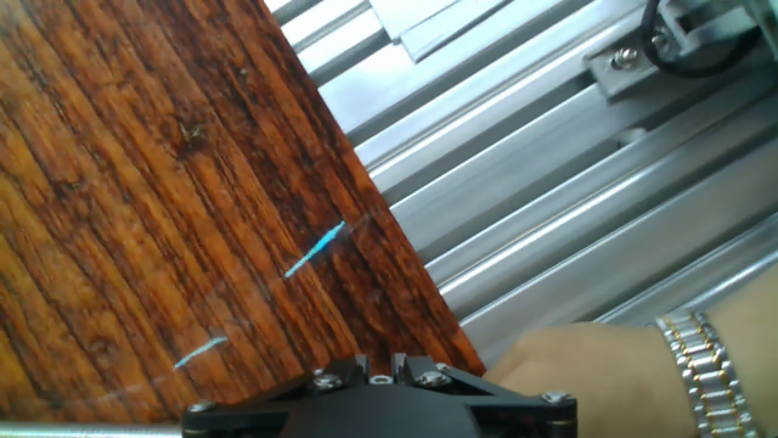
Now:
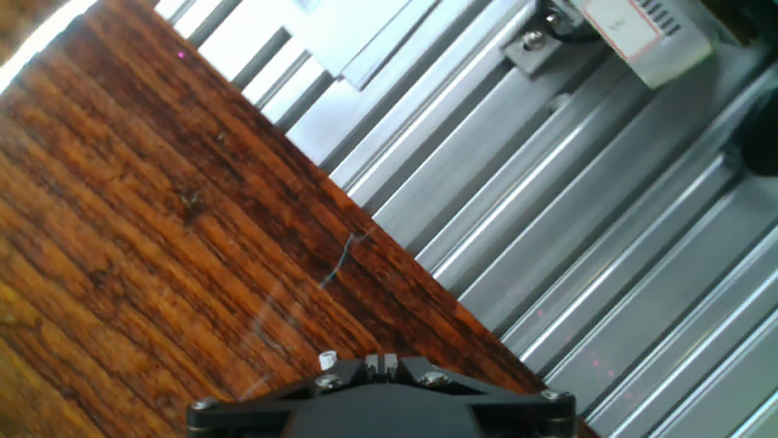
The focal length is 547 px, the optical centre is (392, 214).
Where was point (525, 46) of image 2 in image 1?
[613, 64]
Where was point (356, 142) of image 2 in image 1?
[395, 119]
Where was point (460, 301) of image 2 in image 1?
[462, 326]
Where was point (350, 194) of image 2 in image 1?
[373, 175]
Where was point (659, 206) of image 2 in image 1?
[709, 281]
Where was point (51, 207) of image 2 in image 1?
[29, 96]
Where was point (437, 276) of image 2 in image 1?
[444, 292]
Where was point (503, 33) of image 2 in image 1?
[592, 42]
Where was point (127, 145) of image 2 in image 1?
[135, 51]
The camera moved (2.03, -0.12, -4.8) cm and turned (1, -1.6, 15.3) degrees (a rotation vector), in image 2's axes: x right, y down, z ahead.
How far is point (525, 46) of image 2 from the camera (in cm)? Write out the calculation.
In image 1: (613, 64)
Lens distortion: small
With the camera's turn undone = (613, 64) rotated by (-1, 1.6, -15.3) degrees = (583, 17)
Parallax in x = 583 − 525 = 58 px
Pixels from centre = 583 − 392 = 191 px
Depth = (focal length × move right − pixels from centre × move ahead) / parallax = (547 × 2.03 − 191 × (-4.8)) / 58 = (1110.41 − (-916.8)) / 58 = 2027.21 / 58 = 35.0 cm
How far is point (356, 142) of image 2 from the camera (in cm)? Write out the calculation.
In image 1: (395, 119)
Lens distortion: small
With the camera's turn undone = (395, 119) rotated by (-1, 1.6, -15.3) degrees = (386, 129)
Parallax in x = 386 − 356 = 30 px
Pixels from centre = 386 − 392 = -6 px
Depth = (focal length × move right − pixels from centre × move ahead) / parallax = (547 × 2.03 − (-6) × (-4.8)) / 30 = (1110.41 − 28.8) / 30 = 1081.61 / 30 = 36.1 cm
